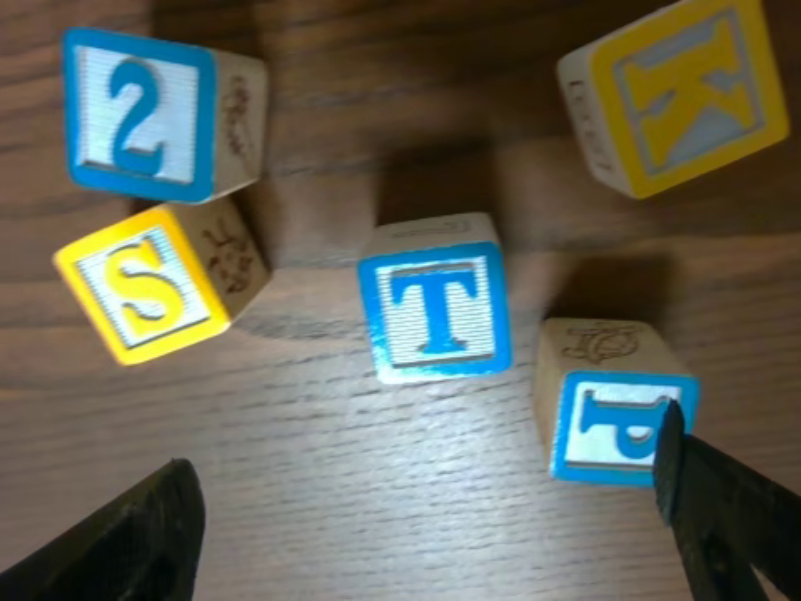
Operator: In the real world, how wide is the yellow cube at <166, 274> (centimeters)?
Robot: around 4.1 cm
